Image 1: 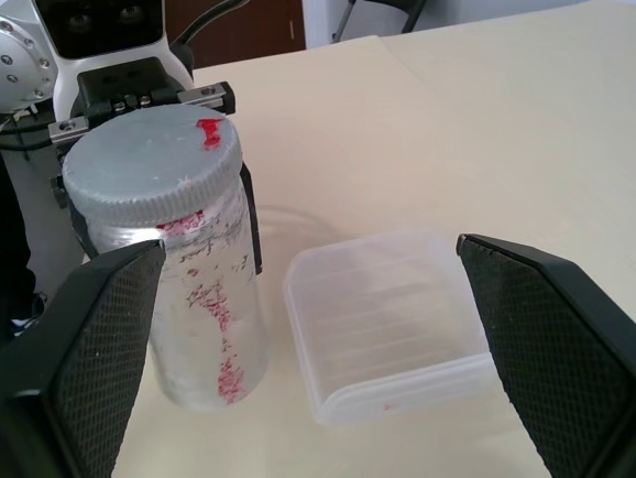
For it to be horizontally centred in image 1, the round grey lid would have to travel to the right.
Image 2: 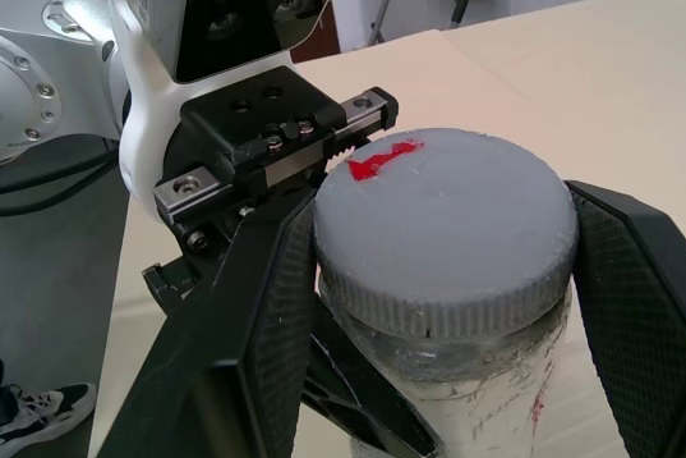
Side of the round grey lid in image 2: right.
